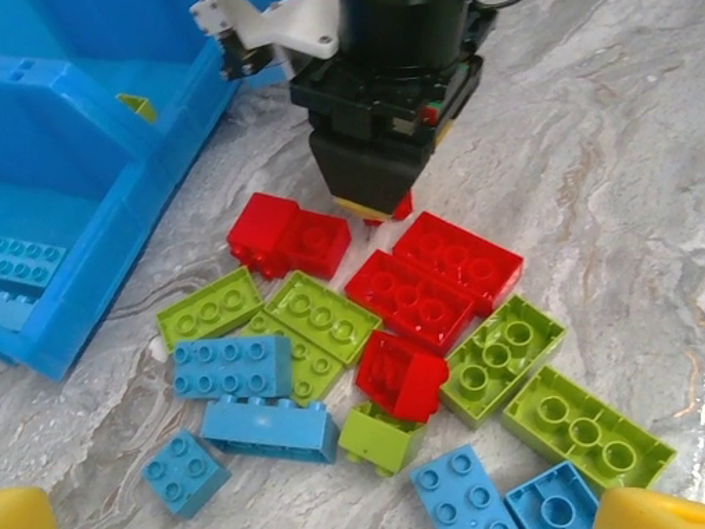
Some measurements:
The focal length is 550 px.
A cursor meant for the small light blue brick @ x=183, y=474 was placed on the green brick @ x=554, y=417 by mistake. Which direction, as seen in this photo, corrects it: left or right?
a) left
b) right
a) left
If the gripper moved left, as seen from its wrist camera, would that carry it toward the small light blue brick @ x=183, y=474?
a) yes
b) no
a) yes
